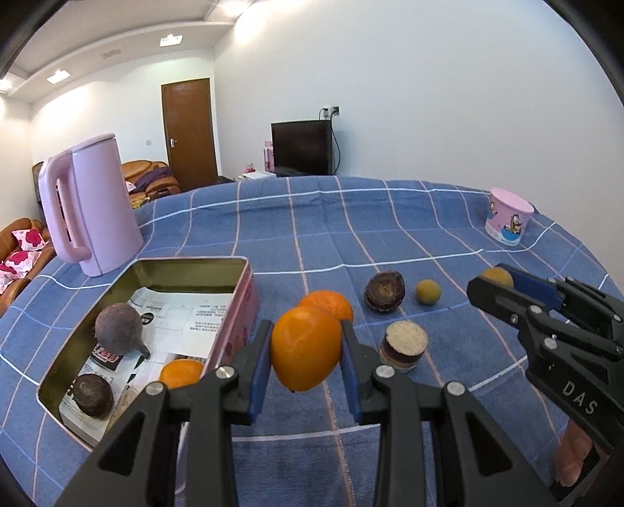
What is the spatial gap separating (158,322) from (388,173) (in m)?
1.45

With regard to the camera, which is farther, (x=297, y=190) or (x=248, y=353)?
(x=297, y=190)

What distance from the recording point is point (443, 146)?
959 millimetres

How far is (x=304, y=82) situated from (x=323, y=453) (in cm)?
218.5

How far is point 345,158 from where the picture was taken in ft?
5.16

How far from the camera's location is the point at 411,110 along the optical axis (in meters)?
1.01

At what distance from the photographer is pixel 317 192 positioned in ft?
1.29

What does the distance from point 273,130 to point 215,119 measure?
2477mm

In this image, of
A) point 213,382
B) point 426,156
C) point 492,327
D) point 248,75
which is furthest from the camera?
point 248,75

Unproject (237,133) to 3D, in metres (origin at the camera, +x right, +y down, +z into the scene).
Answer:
(-0.955, -1.887, 2.912)

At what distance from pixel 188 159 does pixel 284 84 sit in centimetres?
254.1

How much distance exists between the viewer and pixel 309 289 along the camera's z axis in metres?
0.25

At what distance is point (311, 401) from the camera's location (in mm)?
146

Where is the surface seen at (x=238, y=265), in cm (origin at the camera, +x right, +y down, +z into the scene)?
(-6.2, -0.1, 21.9)

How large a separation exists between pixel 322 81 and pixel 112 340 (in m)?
1.96

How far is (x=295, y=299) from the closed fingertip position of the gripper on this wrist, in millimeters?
106

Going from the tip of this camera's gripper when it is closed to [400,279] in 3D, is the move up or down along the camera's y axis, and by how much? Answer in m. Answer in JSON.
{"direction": "up", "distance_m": 0.023}

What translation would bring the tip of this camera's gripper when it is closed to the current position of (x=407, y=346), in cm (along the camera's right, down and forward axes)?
(7.2, 2.1, 1.9)

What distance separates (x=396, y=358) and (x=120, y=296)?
270 mm

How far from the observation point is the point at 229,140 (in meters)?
3.22

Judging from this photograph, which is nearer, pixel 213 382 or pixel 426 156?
pixel 213 382

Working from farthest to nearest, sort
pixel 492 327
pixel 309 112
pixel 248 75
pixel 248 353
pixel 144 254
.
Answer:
1. pixel 248 75
2. pixel 309 112
3. pixel 144 254
4. pixel 492 327
5. pixel 248 353

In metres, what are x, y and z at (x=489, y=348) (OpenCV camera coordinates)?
(0.171, 0.076, 0.162)

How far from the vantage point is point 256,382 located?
7.5cm

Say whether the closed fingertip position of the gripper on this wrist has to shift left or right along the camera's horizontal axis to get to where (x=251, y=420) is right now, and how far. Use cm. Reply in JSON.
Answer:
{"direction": "left", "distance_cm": 1.7}

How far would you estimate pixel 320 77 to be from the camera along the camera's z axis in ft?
4.59
